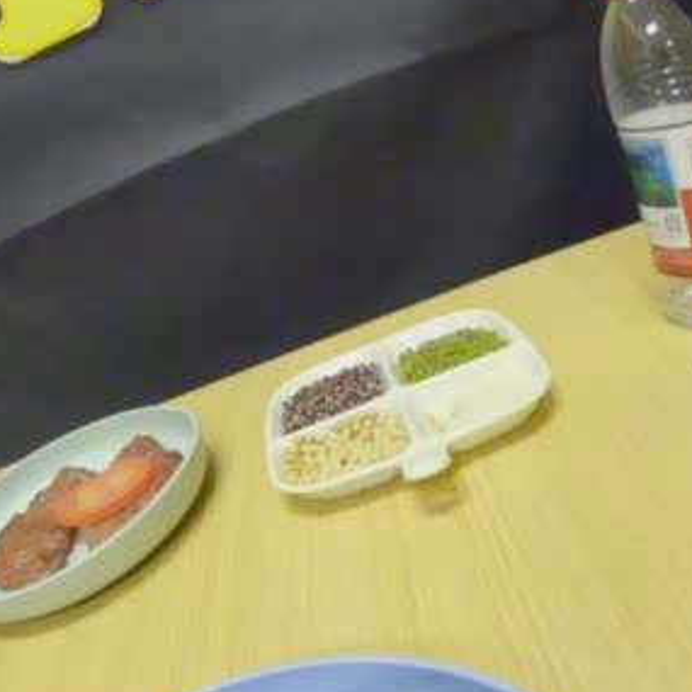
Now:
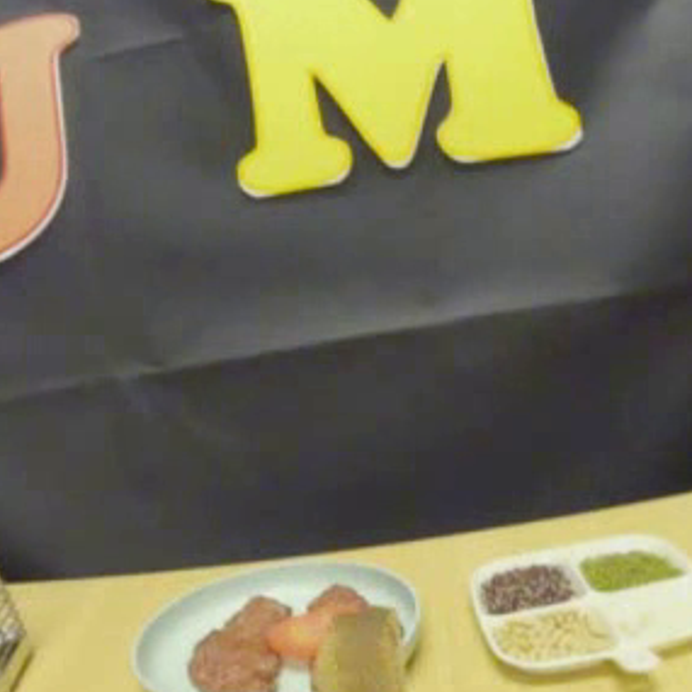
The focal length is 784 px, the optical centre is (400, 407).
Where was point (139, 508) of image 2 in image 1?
out of view
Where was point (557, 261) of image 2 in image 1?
[341, 46]
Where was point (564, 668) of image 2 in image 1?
[351, 487]
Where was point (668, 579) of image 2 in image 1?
[490, 353]
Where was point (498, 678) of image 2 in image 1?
[284, 512]
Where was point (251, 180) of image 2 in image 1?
[5, 49]
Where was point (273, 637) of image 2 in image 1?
[61, 510]
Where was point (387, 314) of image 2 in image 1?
[170, 143]
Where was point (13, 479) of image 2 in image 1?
out of view
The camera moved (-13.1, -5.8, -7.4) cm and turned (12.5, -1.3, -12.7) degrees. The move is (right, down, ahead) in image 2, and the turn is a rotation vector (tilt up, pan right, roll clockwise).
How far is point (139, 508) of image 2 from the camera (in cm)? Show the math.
Same point in image 1: out of view, so can't triangulate
Estimated depth ≈ 78.8 cm
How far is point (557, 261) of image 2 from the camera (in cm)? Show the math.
Same point in image 1: (341, 46)
Lens distortion: too large to triangulate
Estimated depth ≈ 78.1 cm
